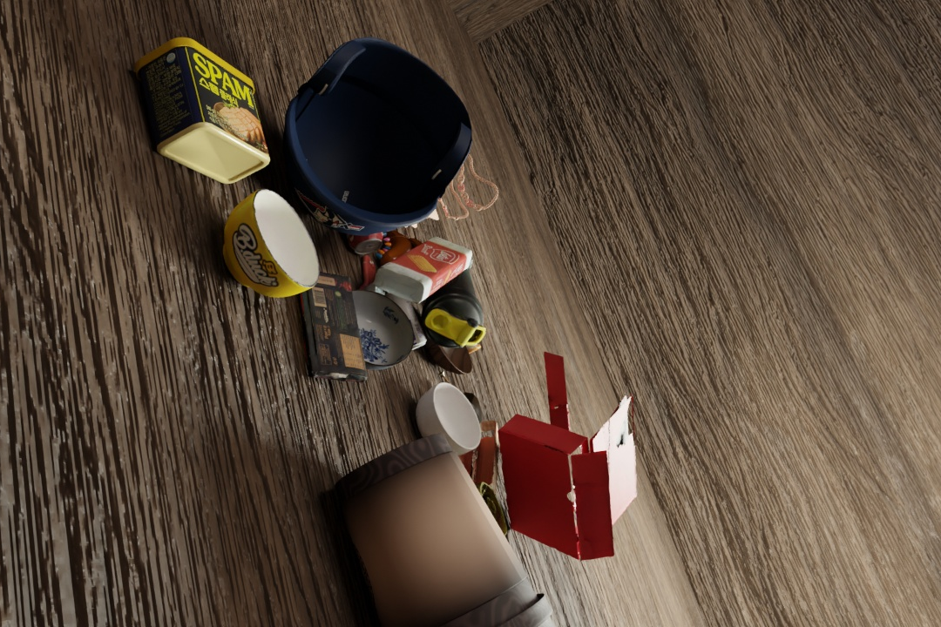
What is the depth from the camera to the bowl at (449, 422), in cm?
114.2
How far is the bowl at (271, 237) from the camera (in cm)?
85.9
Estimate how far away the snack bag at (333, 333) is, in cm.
95.7
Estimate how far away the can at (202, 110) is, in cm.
86.6
